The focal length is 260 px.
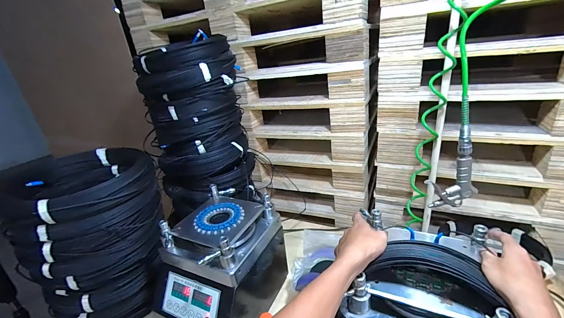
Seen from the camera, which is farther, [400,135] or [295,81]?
[295,81]

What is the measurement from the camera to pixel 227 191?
0.76m

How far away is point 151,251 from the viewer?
27.06 inches

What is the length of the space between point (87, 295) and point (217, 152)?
0.51 m

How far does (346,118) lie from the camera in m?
0.93

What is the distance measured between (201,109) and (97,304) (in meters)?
0.59

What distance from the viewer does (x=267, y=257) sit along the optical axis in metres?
0.73

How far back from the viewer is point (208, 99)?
84.0 cm

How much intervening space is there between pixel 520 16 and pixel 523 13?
0.01 metres

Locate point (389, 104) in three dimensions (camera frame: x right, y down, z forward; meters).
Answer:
(0.343, -0.174, 0.835)

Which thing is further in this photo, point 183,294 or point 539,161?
point 539,161

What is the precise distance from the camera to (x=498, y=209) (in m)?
0.83

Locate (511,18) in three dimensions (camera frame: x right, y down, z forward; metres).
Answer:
(0.883, -0.539, 1.009)

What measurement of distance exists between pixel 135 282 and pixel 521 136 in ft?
3.62

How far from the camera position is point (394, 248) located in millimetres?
425

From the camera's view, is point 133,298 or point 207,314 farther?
point 133,298

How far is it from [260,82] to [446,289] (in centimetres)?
116.4

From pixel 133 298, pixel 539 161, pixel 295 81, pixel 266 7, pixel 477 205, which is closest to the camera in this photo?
pixel 133 298

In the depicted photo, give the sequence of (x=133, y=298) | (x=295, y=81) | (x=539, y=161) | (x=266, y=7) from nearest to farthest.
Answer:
(x=133, y=298), (x=539, y=161), (x=266, y=7), (x=295, y=81)

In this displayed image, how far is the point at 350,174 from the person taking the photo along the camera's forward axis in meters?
1.01

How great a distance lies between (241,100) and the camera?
1.06m

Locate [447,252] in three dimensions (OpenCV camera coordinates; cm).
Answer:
(25.6, 14.4, 40.5)

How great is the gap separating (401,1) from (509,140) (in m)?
0.49
